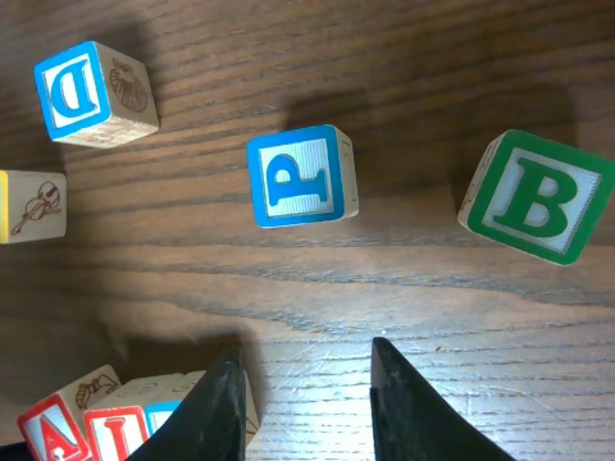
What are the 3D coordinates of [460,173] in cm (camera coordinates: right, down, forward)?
(5.3, -2.0, 14.6)

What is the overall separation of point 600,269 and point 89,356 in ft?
0.701

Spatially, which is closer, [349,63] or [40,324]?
[349,63]

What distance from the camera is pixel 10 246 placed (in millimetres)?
203

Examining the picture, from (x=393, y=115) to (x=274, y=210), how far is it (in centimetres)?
5.7

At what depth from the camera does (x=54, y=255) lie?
7.70 inches

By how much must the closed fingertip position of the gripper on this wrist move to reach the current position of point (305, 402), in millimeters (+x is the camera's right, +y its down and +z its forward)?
(2, 35, 73)

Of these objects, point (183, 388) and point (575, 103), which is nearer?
point (575, 103)

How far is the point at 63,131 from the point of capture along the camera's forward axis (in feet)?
0.501

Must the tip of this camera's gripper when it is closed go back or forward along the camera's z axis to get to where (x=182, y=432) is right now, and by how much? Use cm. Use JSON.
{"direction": "back", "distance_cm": 3.4}

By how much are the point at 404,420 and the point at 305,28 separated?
139 mm

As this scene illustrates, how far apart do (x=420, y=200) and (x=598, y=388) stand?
8.6 centimetres

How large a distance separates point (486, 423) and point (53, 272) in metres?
0.199

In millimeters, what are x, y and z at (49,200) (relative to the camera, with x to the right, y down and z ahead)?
(-116, -14, 182)

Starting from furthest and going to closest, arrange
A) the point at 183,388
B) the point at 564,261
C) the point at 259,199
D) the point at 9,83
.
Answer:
1. the point at 9,83
2. the point at 183,388
3. the point at 259,199
4. the point at 564,261

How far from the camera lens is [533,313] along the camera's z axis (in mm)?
144

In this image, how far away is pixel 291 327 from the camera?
6.58 inches

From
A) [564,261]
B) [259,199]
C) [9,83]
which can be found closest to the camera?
[564,261]

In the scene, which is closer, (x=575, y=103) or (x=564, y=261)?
(x=564, y=261)

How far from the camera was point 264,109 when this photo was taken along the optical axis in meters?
0.163

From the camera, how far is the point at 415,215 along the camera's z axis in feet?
0.496

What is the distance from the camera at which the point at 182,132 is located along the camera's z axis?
173 mm

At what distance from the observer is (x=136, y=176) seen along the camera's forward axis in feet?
0.591

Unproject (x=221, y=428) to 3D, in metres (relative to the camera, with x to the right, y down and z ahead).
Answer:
(-0.015, 0.034, 0.072)

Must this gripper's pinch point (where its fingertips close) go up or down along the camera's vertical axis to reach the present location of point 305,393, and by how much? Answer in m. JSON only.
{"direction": "down", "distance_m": 0.032}

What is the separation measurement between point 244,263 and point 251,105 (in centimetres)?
6.3

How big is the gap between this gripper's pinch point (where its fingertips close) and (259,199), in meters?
0.061
